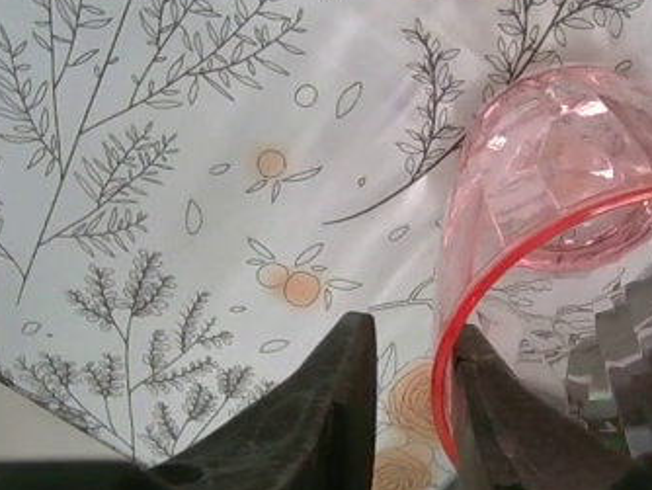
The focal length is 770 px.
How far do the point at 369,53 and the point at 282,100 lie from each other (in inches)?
1.05

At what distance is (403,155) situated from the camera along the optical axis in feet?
0.69

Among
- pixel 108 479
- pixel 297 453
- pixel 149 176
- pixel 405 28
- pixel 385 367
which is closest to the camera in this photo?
pixel 108 479

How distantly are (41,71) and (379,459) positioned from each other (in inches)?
6.61

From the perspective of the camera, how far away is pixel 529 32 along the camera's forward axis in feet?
0.62

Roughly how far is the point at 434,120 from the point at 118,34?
0.08 metres

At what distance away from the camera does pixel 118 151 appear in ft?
0.71

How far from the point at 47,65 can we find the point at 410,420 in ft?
0.52

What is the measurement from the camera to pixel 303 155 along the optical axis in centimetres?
21.2

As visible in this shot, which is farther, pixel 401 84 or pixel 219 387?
pixel 219 387

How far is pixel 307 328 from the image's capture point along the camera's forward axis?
0.24 meters

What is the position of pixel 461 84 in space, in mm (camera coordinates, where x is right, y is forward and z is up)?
(36, 198, 42)

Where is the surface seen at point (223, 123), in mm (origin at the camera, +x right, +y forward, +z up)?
(-27, 209, 33)

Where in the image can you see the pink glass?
[647,276]

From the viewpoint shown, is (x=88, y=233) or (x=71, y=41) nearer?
(x=71, y=41)

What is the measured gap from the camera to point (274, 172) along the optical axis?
0.22 metres

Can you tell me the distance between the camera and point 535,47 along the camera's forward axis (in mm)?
191

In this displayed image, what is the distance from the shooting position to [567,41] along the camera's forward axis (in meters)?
0.19
